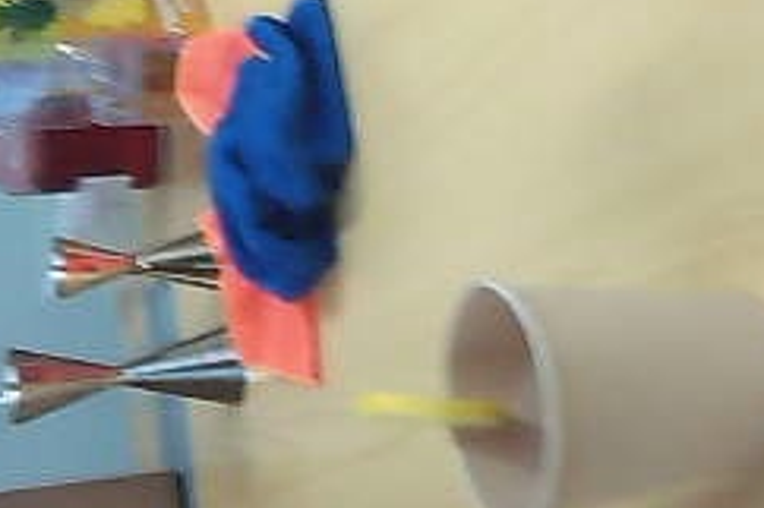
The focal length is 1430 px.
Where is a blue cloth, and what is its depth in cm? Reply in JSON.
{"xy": [282, 143], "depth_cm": 78.8}
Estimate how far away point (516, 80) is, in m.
0.62
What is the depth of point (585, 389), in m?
0.41
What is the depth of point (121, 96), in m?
1.05
